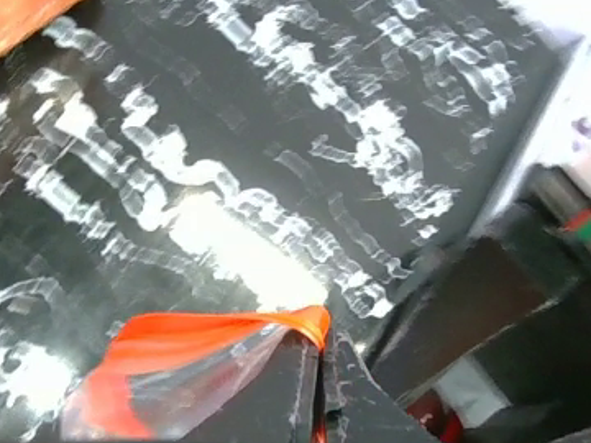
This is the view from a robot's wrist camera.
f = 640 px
Which is at a greater distance from the camera, point (572, 363) or point (209, 130)? Answer in JSON.

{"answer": "point (209, 130)"}

How much is the distance from point (572, 363) to point (209, 130)? (Unit: cm) Round it. Answer in JSON.

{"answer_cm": 35}

depth from camera for point (383, 120)
(Unit: cm) Round it. Answer in JSON.

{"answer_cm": 55}

